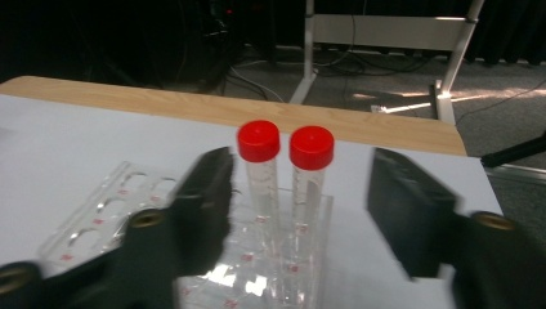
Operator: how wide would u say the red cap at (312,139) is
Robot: Roughly 19 mm
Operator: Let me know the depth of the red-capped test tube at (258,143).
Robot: Roughly 128 mm
